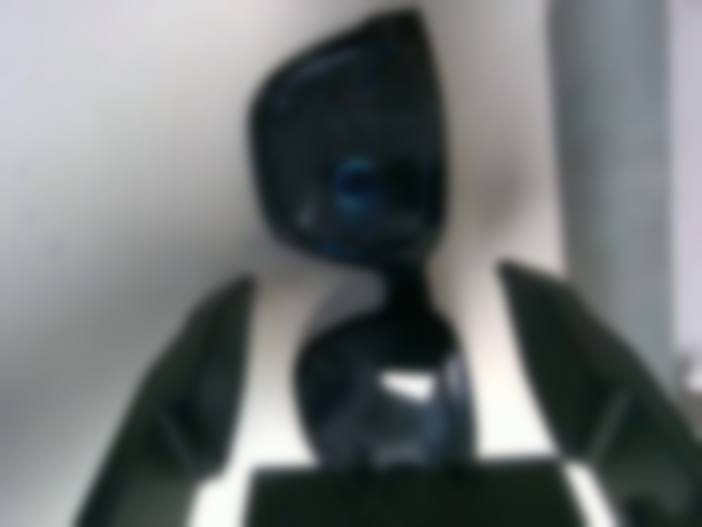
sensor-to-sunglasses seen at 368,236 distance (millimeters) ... 124
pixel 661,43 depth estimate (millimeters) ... 120
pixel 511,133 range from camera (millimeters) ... 140
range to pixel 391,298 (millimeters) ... 128
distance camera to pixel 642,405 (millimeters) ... 73
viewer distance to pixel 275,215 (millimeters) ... 126
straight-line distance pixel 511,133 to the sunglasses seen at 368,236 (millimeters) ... 61
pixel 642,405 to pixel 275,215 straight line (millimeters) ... 97
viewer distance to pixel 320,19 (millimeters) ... 122
